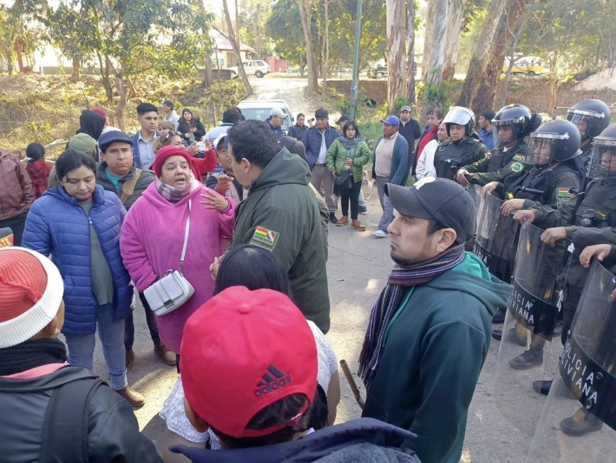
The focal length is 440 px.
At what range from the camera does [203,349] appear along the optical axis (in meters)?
1.00

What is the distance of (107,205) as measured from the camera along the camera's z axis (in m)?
2.99

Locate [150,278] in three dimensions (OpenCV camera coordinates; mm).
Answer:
(-1036, 307, 2881)

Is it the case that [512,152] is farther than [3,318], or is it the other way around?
[512,152]

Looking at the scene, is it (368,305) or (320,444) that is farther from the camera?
(368,305)

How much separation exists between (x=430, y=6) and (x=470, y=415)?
19771 mm

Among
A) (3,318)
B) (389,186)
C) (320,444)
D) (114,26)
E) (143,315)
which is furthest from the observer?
(114,26)

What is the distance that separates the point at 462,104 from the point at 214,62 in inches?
1317

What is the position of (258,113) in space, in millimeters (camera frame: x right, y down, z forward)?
(-1231, -2940, 10961)

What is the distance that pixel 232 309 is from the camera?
40.8 inches

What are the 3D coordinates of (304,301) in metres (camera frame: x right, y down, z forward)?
(-0.02, 0.42, 2.62)

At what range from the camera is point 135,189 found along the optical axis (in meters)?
3.80

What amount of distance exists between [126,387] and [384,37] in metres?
34.5

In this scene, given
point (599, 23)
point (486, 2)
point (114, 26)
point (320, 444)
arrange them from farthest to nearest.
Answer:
1. point (599, 23)
2. point (486, 2)
3. point (114, 26)
4. point (320, 444)

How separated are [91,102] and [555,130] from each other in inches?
760

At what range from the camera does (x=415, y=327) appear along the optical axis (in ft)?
5.22

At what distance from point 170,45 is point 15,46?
44.0ft

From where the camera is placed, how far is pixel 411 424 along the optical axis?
1.66 meters

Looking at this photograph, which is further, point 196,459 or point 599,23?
point 599,23

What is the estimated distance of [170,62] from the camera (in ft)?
47.4

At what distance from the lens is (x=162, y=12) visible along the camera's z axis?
12.9 metres

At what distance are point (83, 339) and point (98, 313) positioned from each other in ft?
0.62

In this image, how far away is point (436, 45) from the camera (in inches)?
558
